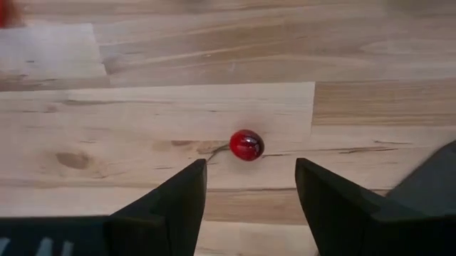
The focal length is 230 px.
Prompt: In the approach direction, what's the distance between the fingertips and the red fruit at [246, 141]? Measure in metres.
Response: 0.049 metres

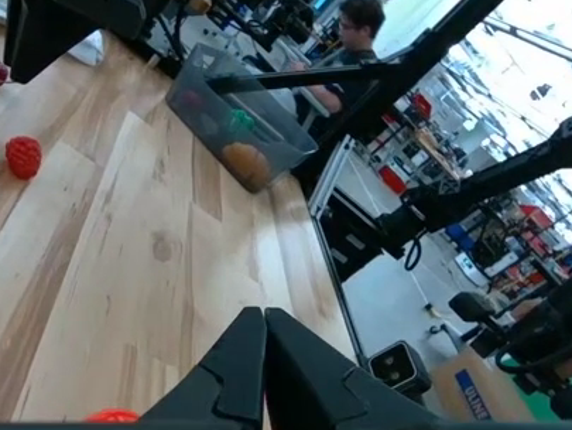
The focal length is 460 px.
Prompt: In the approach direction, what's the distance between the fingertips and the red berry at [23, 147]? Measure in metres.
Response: 0.213 metres

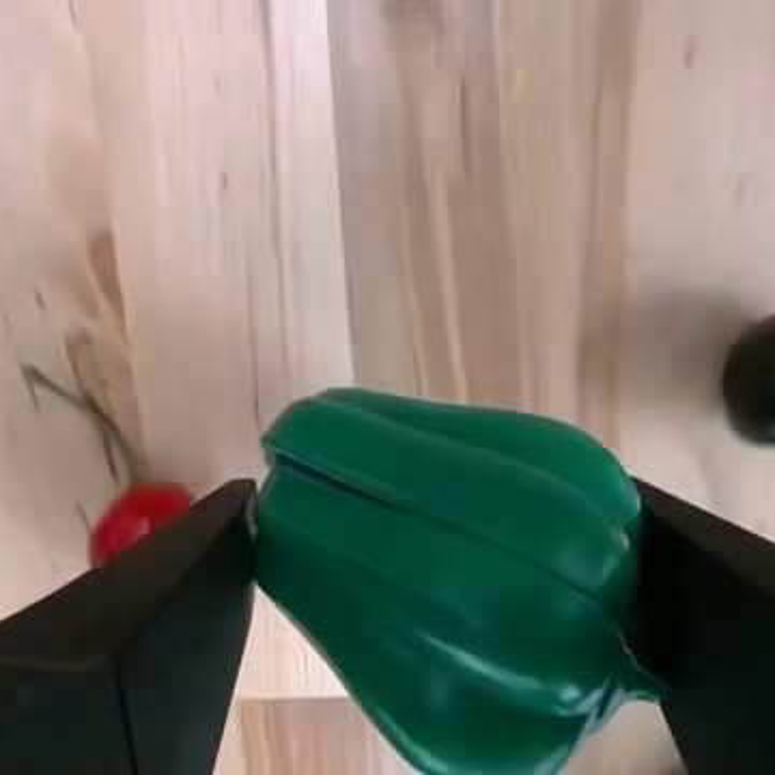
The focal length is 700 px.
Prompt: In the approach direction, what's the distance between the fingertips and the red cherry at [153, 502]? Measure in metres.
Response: 0.021 metres

